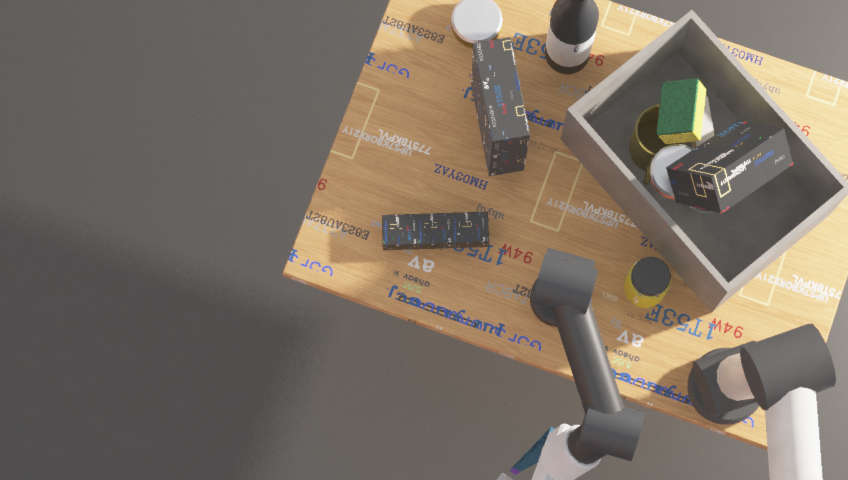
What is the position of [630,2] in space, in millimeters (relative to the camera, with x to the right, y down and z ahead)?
(438, -504, 3885)

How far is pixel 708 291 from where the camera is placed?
2.901m

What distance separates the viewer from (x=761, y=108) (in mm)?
2919

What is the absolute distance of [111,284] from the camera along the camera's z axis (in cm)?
375.7

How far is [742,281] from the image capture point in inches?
111.98

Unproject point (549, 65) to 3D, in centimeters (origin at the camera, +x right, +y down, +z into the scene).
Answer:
(21.0, -29.3, 307.1)

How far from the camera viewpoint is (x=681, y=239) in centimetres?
282.9

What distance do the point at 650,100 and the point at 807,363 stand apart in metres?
0.742

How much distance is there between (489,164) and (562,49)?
220 millimetres

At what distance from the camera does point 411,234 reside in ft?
9.747

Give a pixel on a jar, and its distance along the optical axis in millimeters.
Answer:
(647,282), 2886 millimeters

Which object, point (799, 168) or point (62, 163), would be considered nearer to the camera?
point (799, 168)

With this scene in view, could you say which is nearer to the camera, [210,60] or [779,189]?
[779,189]

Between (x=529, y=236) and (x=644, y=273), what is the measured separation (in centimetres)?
21.8

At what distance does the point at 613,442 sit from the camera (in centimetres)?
244.9

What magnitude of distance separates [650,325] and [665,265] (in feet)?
0.417

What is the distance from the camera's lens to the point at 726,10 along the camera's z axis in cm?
387.9

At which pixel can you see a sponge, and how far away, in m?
[681,111], 2.871 m
